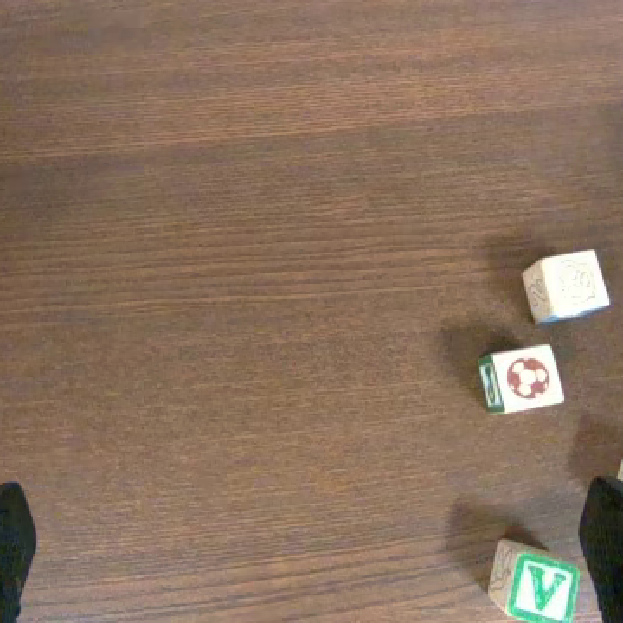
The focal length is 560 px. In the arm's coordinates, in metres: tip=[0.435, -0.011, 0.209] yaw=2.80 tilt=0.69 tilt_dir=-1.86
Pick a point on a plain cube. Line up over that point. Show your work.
Plain cube: pixel (565, 286)
Going straight down, the gripper lands at: (326, 466)
Offset right in the picture ≈ 0.124 m
Offset up in the picture ≈ 0.092 m
Picture right, in the arm's axes = (cos(yaw), sin(yaw)) = (cos(2.80), sin(2.80)) = (-0.942, 0.335)
Picture up, in the arm's axes = (-sin(yaw), cos(yaw)) = (-0.335, -0.942)
Move = offset right · picture right + offset up · picture up = 0.124 · (-0.942, 0.335) + 0.092 · (-0.335, -0.942) = (-0.148, -0.045) m
Target = tip + move = (0.435, -0.011) + (-0.148, -0.045) = (0.287, -0.056) m
Length of the move = √((-0.148)² + (-0.045)²) = 0.155 m
Lined up before moving (within 0.02 m)? 0.155 ≥ 0.02, so no
